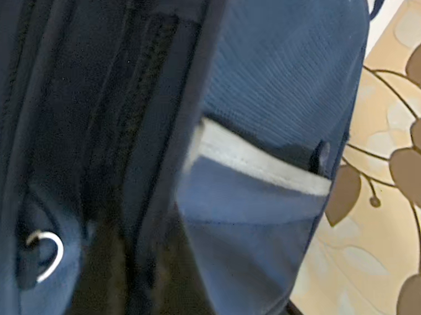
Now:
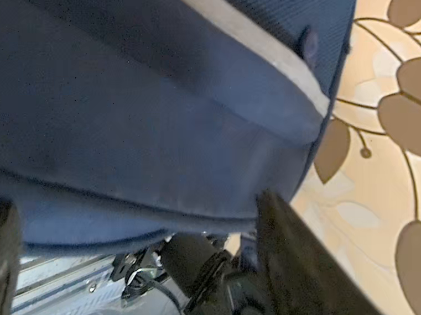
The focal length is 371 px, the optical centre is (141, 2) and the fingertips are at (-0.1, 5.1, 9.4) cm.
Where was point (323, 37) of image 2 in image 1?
[332, 140]
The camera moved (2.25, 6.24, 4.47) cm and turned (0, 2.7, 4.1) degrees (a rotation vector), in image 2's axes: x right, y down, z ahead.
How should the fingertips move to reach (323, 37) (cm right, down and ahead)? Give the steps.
Match in image 1: (332, 140)
Lens distortion: small, but non-square pixels can throw off triangulation
Depth by eye ~ 17.6 cm
Right of the camera = (x - centre x) * depth / focal length = (323 - 141) * 17.6 / 371 = 8.6 cm
Down from the camera = (y - centre y) * depth / focal length = (37 - 2) * 17.6 / 371 = 1.7 cm
From the fingertips = (right, down, depth) - fingertips = (8.6, 1.7, 17.6) - (-0.1, 5.1, 9.4) = (8.7, -3.4, 8.2) cm
Between the fingers? no
